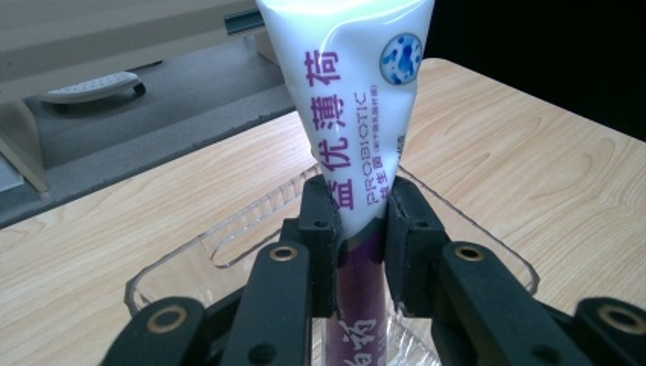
further back: the point at (517, 32) or the point at (351, 89)	point at (517, 32)
viewer distance to the point at (105, 250) (centimetres)	25.3
viewer distance to the point at (492, 17) (centimetres)	120.0
extra camera distance the point at (113, 26) compared to the point at (64, 273) (centimetres)	79.6
distance from camera to the point at (381, 255) (centimetres)	9.5
distance the point at (105, 250) to the point at (517, 32) (centimetres)	135.4
